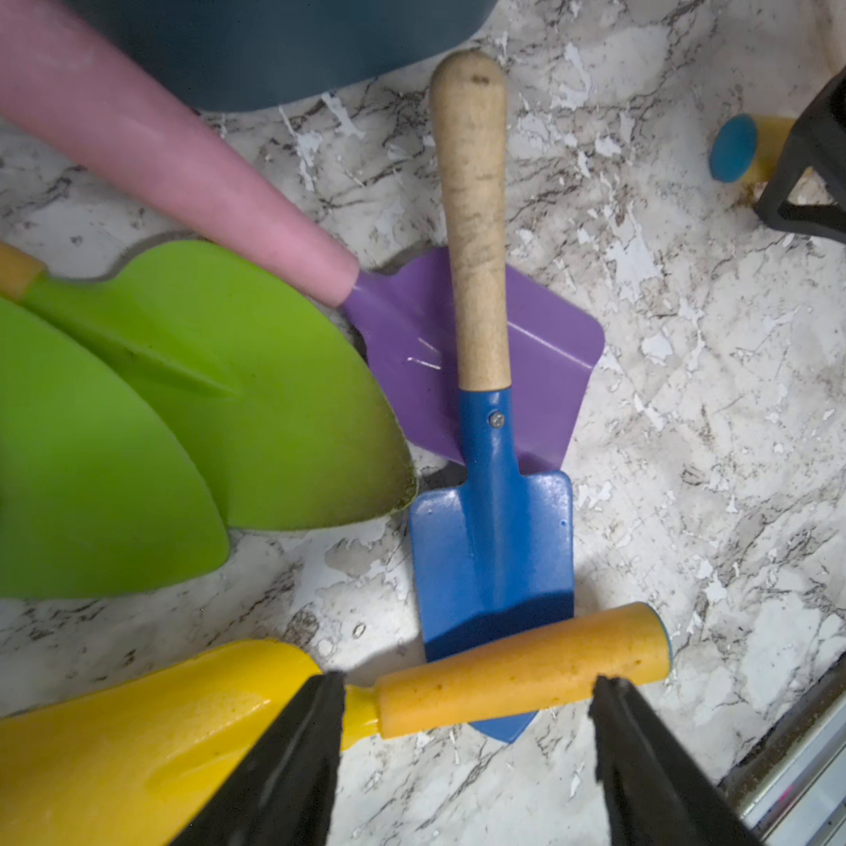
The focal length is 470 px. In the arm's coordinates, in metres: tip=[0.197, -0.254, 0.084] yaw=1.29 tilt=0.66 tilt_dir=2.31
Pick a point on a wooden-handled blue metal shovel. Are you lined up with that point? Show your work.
Wooden-handled blue metal shovel: pixel (490, 530)
Going straight down, the gripper lands at: (385, 604)
Offset right in the image ≈ 0.034 m
Offset up in the image ≈ 0.023 m
Image right, in the arm's axes = (cos(yaw), sin(yaw)) = (cos(1.29), sin(1.29)) = (0.277, 0.961)
Image up, in the arm's axes = (-sin(yaw), cos(yaw)) = (-0.961, 0.277)
Move = offset right * image right + offset up * image up = 0.034 * (0.277, 0.961) + 0.023 * (-0.961, 0.277) = (-0.013, 0.039) m
New position = tip + move = (0.197, -0.254) + (-0.013, 0.039) = (0.184, -0.215) m
Length of the move = sqrt((-0.013)^2 + 0.039^2) = 0.041 m
Lined up (within 0.02 m)? 0.041 >= 0.02, so no
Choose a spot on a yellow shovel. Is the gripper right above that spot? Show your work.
Yellow shovel: pixel (104, 768)
Going straight down, the gripper lands at: (385, 604)
Offset right in the image ≈ -0.074 m
Offset up in the image ≈ -0.025 m
Image right, in the arm's axes = (cos(yaw), sin(yaw)) = (cos(1.29), sin(1.29)) = (0.277, 0.961)
Image up, in the arm's axes = (-sin(yaw), cos(yaw)) = (-0.961, 0.277)
Move = offset right * image right + offset up * image up = -0.074 * (0.277, 0.961) + (-0.025) * (-0.961, 0.277) = (0.004, -0.078) m
New position = tip + move = (0.197, -0.254) + (0.004, -0.078) = (0.201, -0.332) m
Length of the move = sqrt(0.004^2 + (-0.078)^2) = 0.078 m
Lined up (within 0.02 m)? 0.078 >= 0.02, so no
